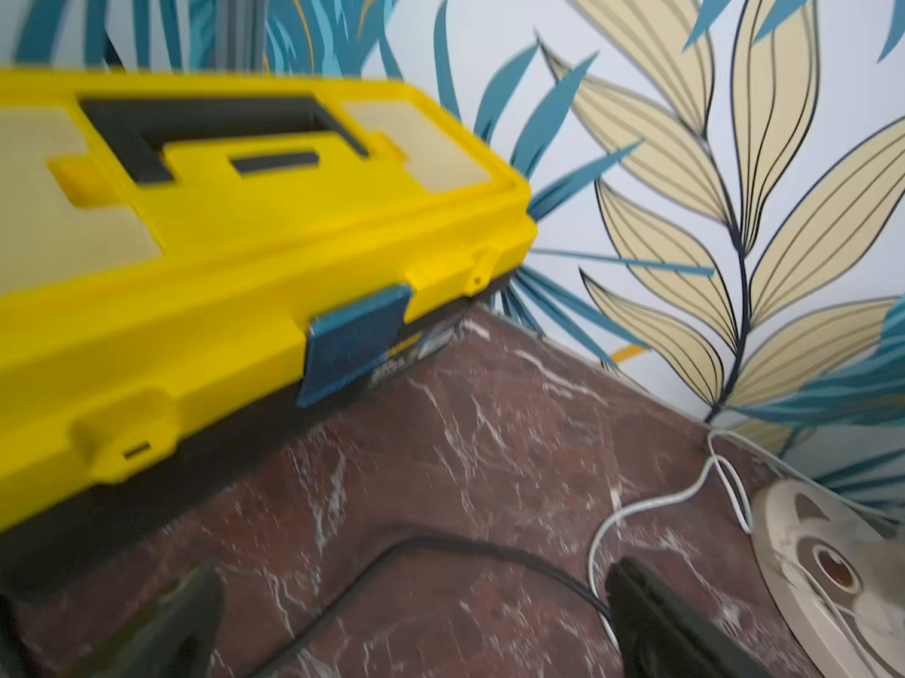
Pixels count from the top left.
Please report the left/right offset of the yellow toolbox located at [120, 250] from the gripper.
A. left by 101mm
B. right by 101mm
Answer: A
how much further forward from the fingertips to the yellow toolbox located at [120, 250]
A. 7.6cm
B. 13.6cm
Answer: A
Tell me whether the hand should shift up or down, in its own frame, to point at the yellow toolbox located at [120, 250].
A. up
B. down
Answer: A
